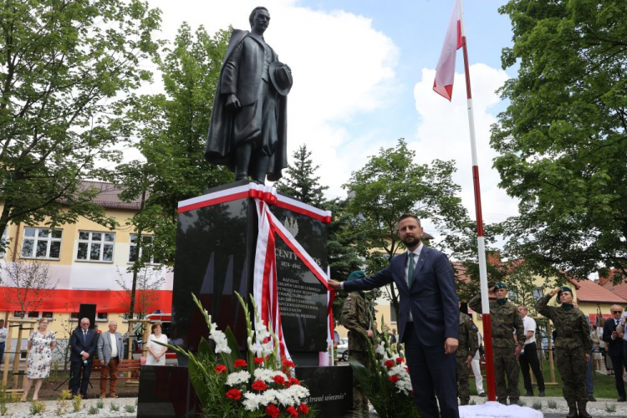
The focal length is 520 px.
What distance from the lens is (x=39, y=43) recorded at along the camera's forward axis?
1422 cm

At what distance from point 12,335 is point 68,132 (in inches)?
544

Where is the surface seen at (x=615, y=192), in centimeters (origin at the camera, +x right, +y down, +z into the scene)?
(841, -45, 1453)

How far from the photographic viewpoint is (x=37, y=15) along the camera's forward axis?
14.9 meters

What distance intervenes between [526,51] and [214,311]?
510 inches

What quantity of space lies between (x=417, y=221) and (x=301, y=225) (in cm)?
145

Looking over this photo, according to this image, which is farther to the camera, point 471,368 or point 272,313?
point 471,368

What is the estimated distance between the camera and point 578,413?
284 inches

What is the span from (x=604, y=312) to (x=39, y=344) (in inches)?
1956

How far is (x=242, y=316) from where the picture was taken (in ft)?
14.8

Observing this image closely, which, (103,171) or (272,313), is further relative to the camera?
(103,171)

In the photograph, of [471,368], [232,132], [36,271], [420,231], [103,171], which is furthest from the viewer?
[36,271]

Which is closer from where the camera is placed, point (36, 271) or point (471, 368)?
point (471, 368)

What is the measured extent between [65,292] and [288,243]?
2590 cm

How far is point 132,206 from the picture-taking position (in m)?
32.2

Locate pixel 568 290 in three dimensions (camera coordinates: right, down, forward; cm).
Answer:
(383, 122, 782)

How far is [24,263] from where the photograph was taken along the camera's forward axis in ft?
84.7

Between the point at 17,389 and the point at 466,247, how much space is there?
18380 millimetres

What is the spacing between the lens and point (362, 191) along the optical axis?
79.7 ft

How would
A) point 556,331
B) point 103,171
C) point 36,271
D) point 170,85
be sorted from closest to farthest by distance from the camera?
point 556,331 < point 103,171 < point 170,85 < point 36,271

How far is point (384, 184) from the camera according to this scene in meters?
24.1

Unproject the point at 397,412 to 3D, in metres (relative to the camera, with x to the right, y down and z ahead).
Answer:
(0.79, 1.92, 4.94)

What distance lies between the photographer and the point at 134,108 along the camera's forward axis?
53.3 ft
